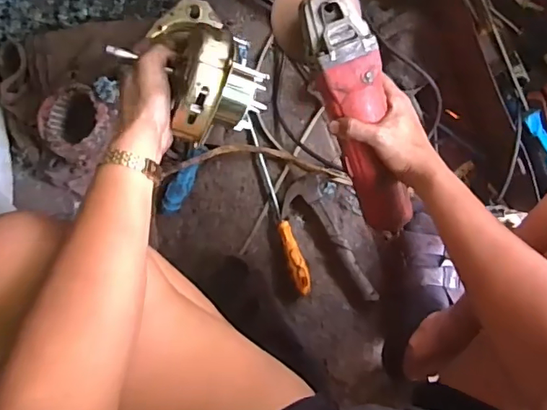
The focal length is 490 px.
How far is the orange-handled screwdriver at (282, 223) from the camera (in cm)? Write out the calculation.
Opposite edges: (250, 125), (306, 295)
Real size across the line of sight ≈ 26.2 cm
Apparent size = √((306 - 250)² + (295 - 125)²) = 179 px
Distance from the camera = focal length · real size / apparent size = 490 · 26.2 / 179 = 71.7 cm
